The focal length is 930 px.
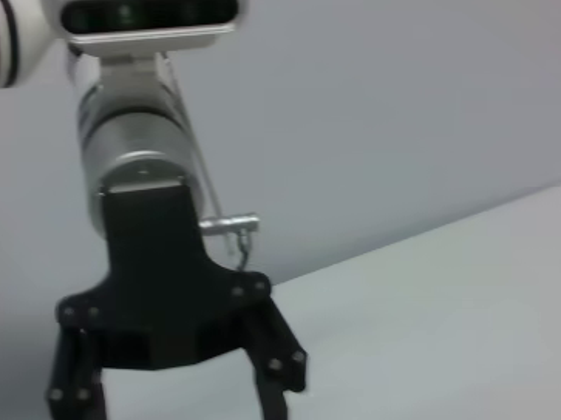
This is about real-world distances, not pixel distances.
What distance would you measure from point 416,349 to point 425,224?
0.897ft

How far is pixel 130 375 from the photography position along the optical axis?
2.546ft

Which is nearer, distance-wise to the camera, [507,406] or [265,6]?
[507,406]

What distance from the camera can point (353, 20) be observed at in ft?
2.837

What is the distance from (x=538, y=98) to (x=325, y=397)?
1.361ft

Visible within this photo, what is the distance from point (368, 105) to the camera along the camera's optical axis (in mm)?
885

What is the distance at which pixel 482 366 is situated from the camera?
60.8 centimetres

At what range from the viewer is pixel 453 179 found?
2.991ft

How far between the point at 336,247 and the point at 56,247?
0.874 feet

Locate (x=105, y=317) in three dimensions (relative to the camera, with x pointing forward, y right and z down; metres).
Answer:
(0.405, -0.076, 0.047)

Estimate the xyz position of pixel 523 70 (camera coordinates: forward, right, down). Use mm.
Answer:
(893, 228, -131)

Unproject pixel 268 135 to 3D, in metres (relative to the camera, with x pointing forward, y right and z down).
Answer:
(0.880, -0.012, -0.070)

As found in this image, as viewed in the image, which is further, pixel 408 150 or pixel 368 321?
pixel 408 150

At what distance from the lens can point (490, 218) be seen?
890mm

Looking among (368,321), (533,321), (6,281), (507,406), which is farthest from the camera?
(6,281)

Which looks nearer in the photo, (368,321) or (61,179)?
(368,321)

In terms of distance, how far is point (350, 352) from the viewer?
0.691 metres

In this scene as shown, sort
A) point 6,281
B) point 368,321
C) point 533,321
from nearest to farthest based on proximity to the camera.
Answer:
point 533,321 < point 368,321 < point 6,281

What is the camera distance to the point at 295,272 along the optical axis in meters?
0.915

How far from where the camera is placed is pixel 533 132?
90.9cm

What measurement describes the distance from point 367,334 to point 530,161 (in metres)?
0.304

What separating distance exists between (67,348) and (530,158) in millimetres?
613

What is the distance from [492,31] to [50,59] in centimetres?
40.0
